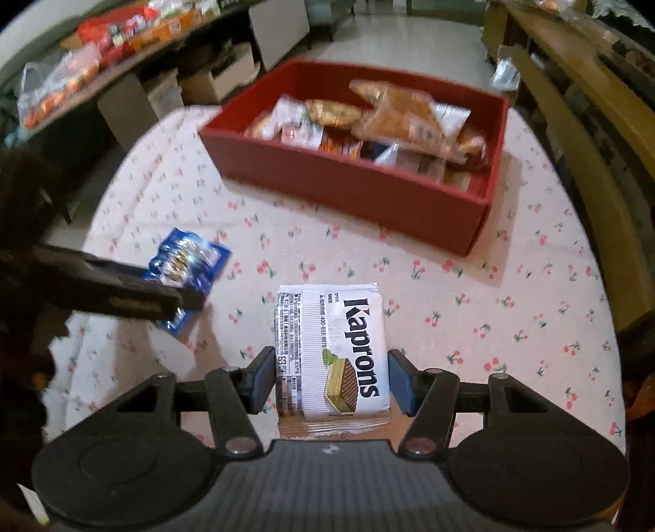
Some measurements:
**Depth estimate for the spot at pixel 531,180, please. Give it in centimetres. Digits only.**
28

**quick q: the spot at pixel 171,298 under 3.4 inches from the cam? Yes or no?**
no

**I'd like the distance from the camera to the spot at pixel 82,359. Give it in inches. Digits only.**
9

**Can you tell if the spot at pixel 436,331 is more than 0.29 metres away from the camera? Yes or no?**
no

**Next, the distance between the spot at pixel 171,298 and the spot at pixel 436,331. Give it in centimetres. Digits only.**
18

